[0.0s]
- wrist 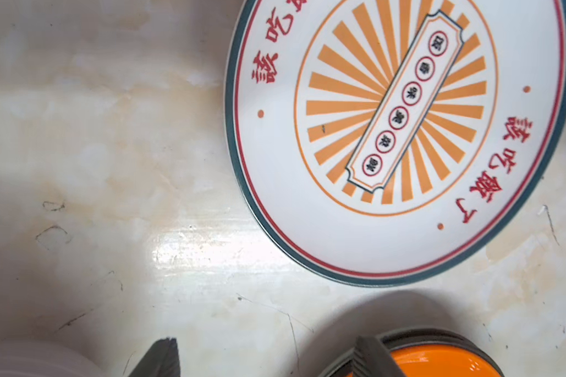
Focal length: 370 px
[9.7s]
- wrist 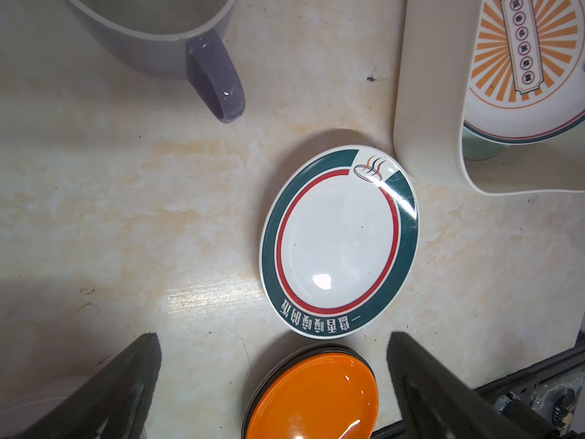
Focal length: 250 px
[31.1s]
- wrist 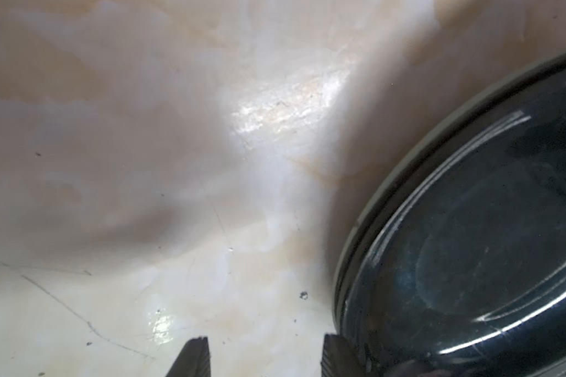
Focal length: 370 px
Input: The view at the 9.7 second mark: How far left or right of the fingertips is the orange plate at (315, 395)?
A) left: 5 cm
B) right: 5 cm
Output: B
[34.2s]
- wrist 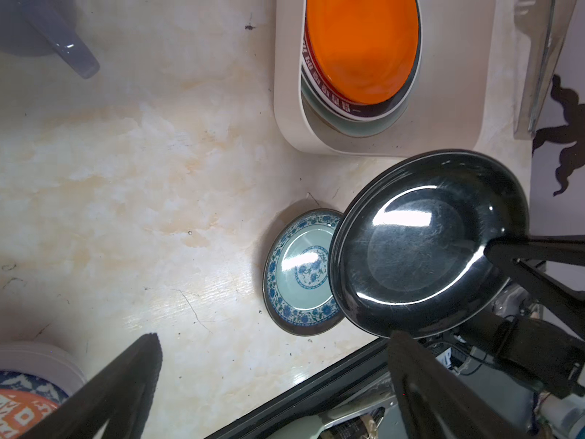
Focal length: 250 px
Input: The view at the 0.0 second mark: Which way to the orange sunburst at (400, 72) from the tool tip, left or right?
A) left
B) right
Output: B
